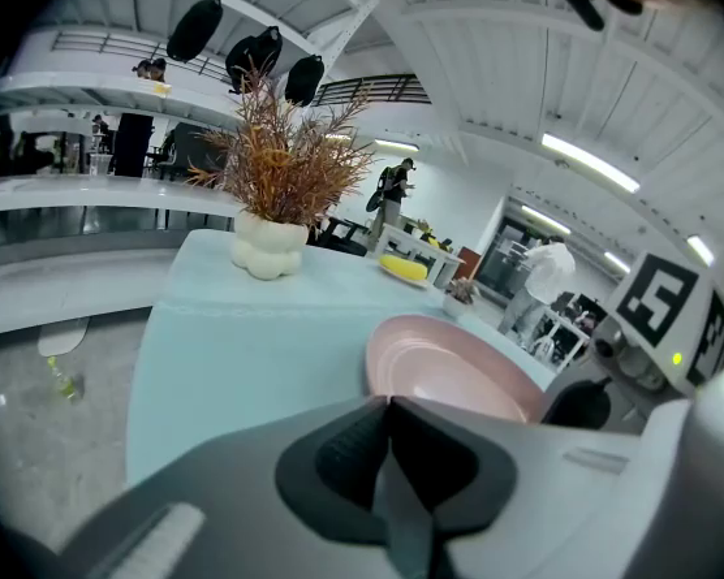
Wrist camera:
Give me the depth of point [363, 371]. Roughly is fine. 19 cm
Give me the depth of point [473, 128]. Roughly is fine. 230 cm
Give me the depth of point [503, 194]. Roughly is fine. 310 cm
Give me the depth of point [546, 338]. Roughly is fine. 204 cm
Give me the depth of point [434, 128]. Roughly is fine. 300 cm
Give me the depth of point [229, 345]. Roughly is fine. 15 cm
